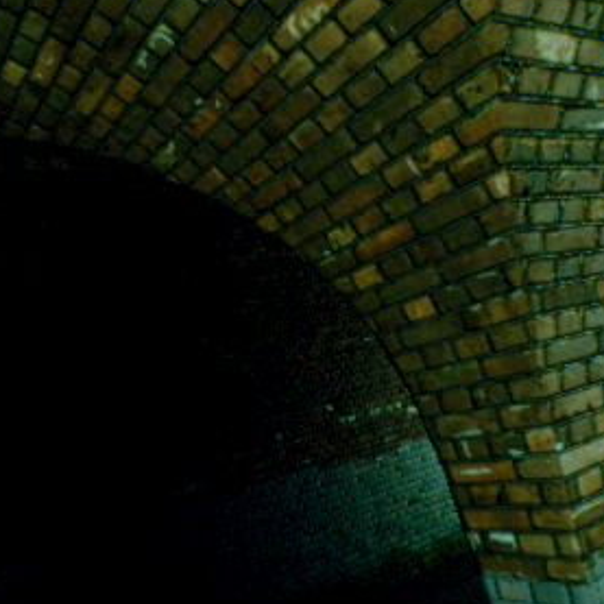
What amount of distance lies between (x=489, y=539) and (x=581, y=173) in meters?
1.34

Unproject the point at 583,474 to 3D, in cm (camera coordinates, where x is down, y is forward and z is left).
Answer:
(61, 242, -96)

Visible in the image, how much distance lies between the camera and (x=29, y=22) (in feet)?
8.30

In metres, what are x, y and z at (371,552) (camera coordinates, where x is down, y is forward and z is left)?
(3.02, 8.05, -0.82)

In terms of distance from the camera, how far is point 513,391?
7.99 ft

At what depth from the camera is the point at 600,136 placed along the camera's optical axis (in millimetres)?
2442

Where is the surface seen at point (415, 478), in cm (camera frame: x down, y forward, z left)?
(228, 874, -142)

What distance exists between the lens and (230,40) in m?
2.36

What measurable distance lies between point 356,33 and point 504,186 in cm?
62

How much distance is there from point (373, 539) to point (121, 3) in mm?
7047

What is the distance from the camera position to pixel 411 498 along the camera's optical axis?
861 centimetres

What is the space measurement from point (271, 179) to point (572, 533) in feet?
5.45

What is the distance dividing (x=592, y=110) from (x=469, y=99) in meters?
0.50

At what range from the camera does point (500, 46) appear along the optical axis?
6.62 feet

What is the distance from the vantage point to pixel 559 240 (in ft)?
7.89

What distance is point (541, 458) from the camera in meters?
2.40

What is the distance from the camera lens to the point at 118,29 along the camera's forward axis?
2472mm
